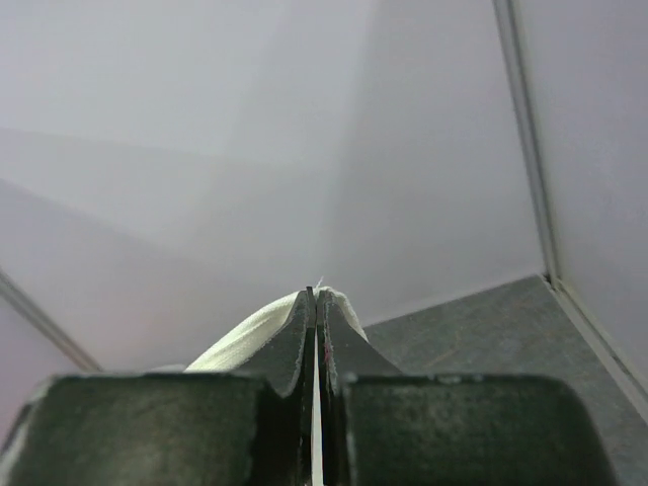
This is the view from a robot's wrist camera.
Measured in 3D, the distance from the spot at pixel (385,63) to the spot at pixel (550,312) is fifty-seven centimetres.
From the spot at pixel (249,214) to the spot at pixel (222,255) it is thirteen centimetres.
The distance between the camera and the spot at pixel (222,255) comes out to eighty-nine centimetres.
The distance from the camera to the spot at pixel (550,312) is seventy-eight centimetres.
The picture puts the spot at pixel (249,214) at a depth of eighty-four centimetres.
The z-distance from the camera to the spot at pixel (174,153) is seventy-seven centimetres.
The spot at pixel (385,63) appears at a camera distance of sixty-seven centimetres.
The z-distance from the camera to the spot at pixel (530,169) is seventy-five centimetres.
